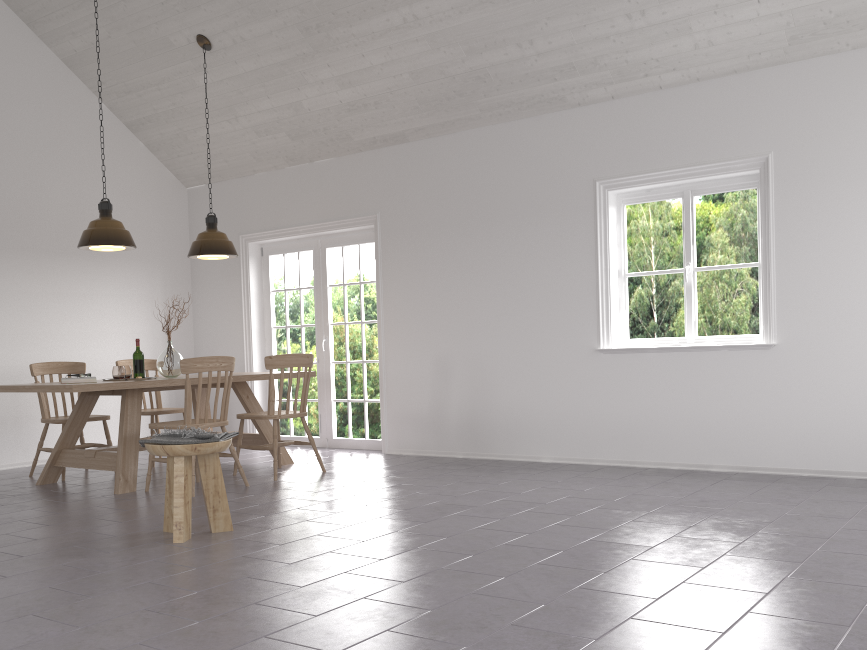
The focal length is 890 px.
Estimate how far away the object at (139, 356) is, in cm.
659.2
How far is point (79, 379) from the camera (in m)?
6.20
